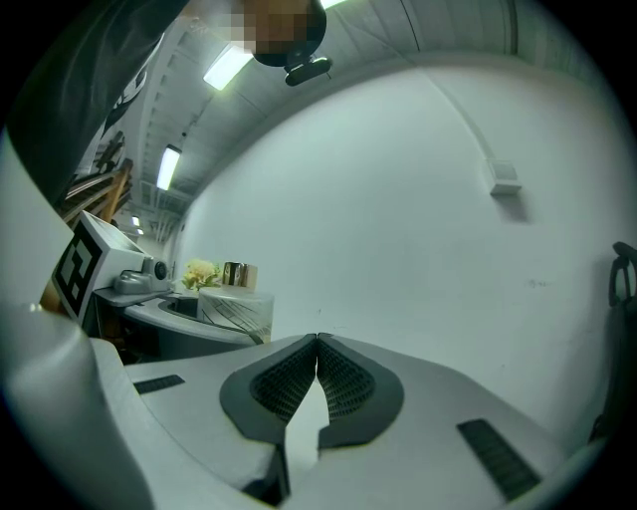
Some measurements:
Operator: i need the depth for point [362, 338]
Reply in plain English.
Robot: Approximately 375 mm.
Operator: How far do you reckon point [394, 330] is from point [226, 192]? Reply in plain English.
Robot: About 1444 mm.
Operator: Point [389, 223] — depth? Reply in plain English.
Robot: It's about 390 mm away.
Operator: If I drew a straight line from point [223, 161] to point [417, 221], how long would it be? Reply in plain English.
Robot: 2027 mm
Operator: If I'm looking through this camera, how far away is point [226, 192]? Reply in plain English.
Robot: Approximately 1110 mm.
